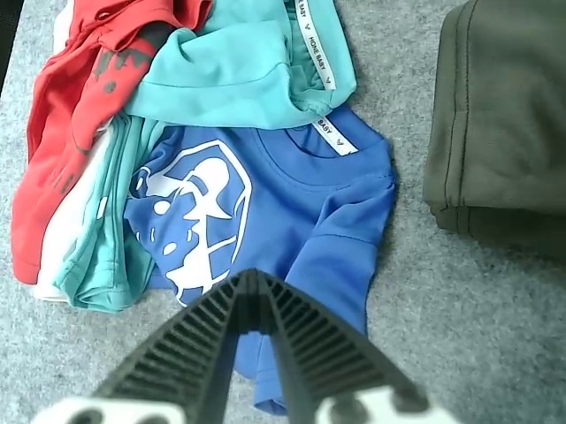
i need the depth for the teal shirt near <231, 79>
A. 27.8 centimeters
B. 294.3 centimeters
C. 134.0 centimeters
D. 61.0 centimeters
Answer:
A.
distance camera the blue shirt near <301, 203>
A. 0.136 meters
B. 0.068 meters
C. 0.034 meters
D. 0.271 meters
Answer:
D.
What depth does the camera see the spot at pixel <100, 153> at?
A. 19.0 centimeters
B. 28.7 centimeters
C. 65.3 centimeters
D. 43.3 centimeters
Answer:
B.
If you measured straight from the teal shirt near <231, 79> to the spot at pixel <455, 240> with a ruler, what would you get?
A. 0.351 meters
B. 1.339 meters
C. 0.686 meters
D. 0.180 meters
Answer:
D.
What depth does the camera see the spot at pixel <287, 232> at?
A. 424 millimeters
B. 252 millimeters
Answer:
B.
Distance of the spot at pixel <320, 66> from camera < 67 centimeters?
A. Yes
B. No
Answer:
A.
